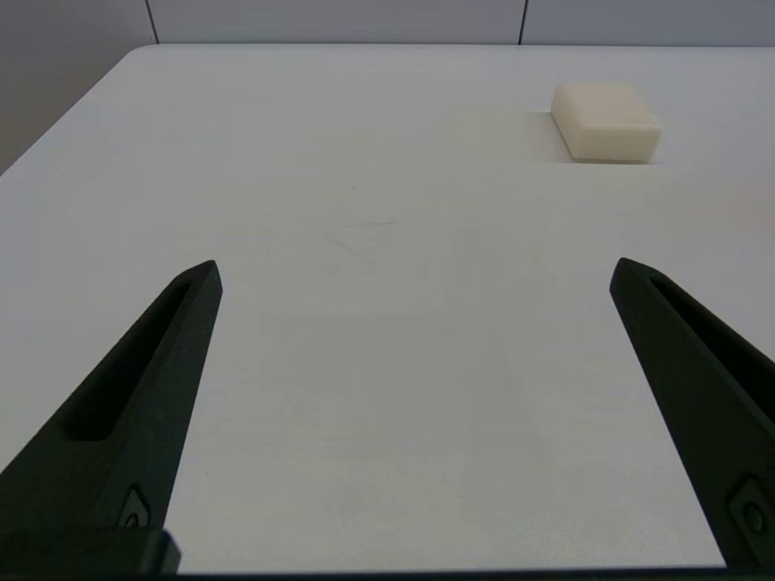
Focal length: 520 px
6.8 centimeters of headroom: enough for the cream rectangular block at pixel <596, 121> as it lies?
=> Yes
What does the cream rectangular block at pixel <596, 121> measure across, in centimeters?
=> 7.5 centimeters
